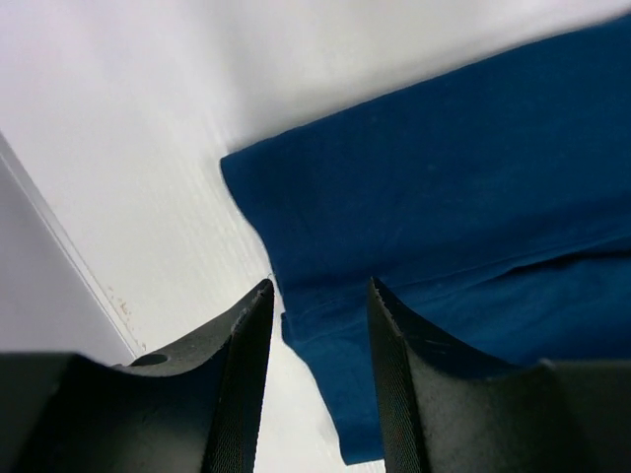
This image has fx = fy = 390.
How far are the fingers' ends from the navy cloth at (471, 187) in centimeters? Roughly is fine.
~9 centimeters
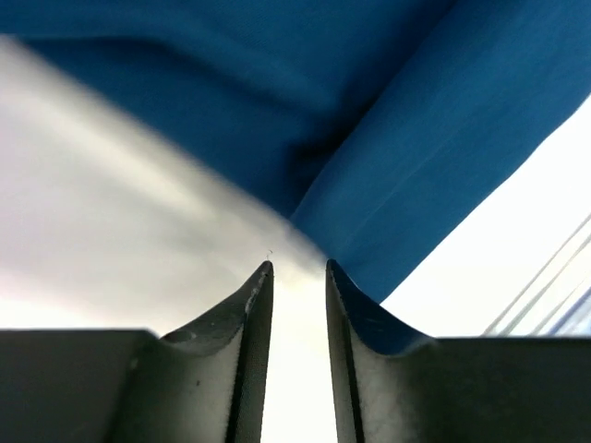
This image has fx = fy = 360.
How far are the fingers' ends from the navy cloth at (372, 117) in centimeters? Roughly is fine.
~7 centimeters
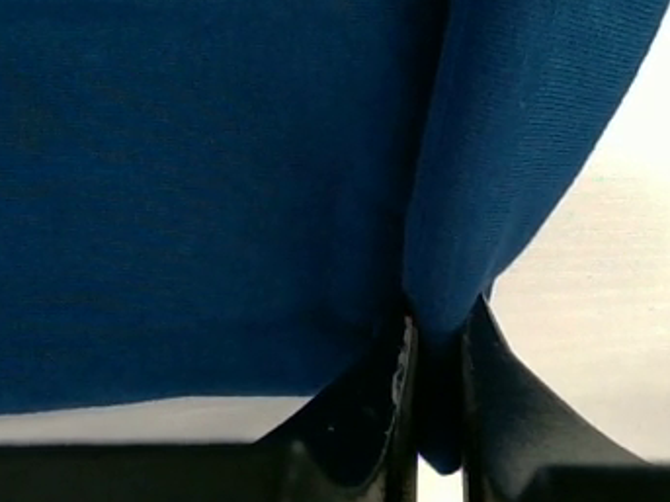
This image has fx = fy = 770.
How far are the fingers' ends from the navy cloth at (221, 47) in centimeters? Roughly is fine.
~6 centimeters
